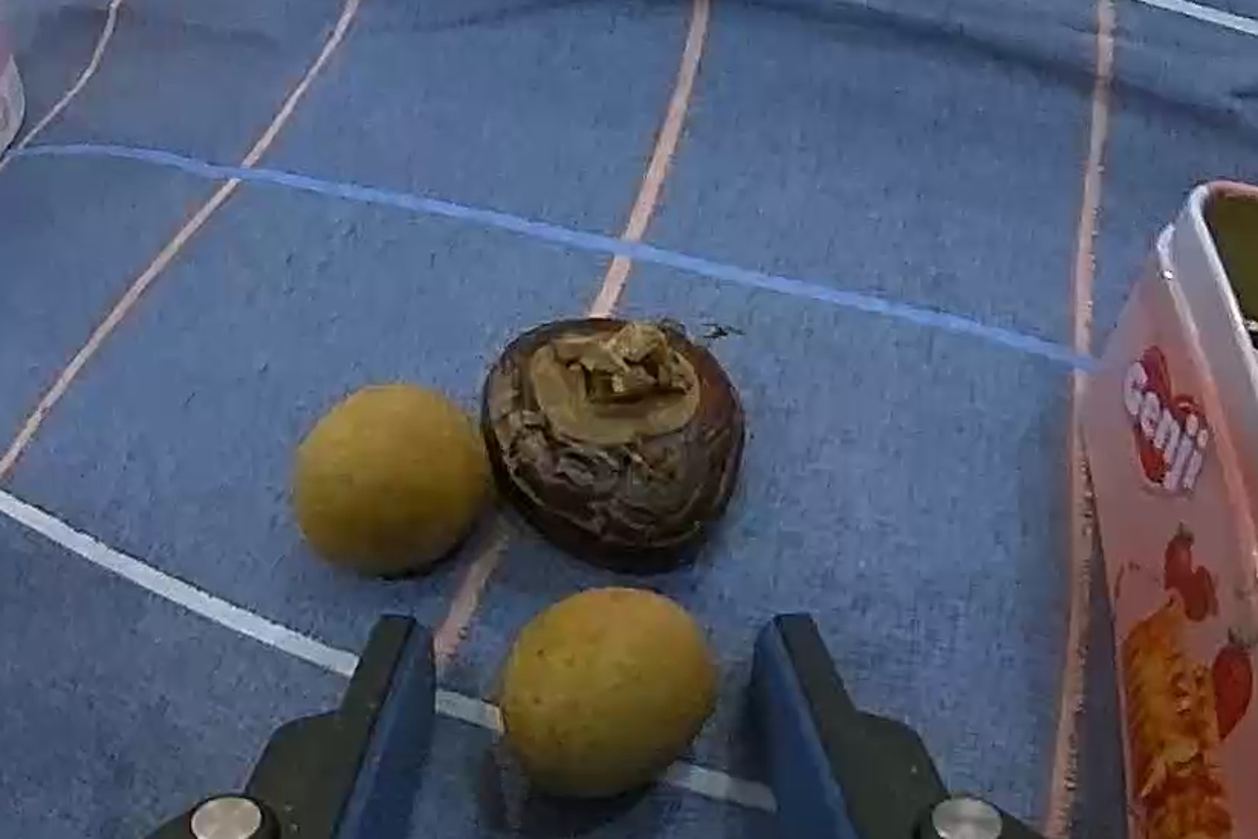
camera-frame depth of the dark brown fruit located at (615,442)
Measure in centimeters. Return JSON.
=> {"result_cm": 12.7}
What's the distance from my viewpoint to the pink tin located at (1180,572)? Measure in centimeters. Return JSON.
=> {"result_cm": 10.6}
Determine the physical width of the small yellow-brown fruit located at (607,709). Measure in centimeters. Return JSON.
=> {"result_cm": 2.7}
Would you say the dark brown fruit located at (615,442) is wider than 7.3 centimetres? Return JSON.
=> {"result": false}
